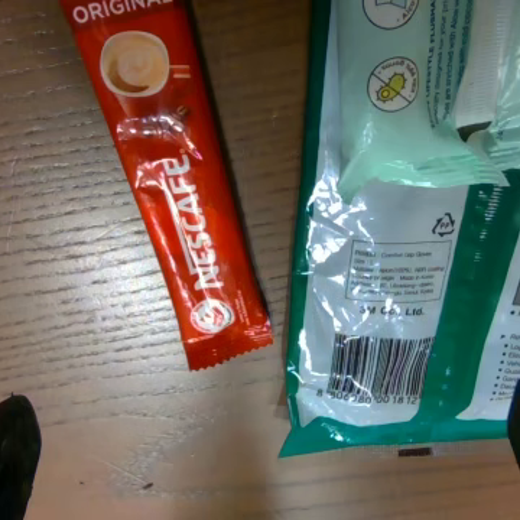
Operator: sideways move needed to align with the barcode?
Robot: Right 4.5 cm.
Operator: sideways move needed to align with the green-and-white package?
Robot: Right 5.1 cm.
Operator: how far ahead along the gripper direction is the green-and-white package
Robot: 7.1 cm.
